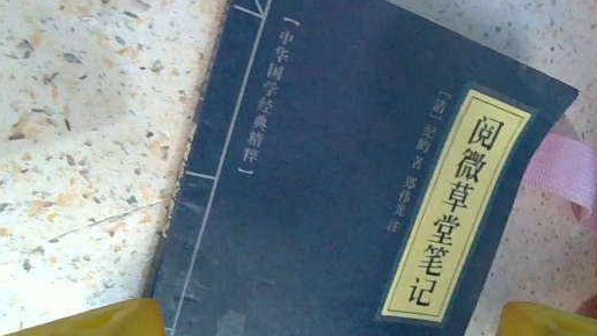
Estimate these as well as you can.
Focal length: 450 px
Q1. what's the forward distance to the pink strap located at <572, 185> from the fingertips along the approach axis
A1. ~117 mm.

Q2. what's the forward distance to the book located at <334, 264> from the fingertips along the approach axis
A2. ~57 mm.

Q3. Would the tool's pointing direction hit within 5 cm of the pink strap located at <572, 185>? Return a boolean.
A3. False

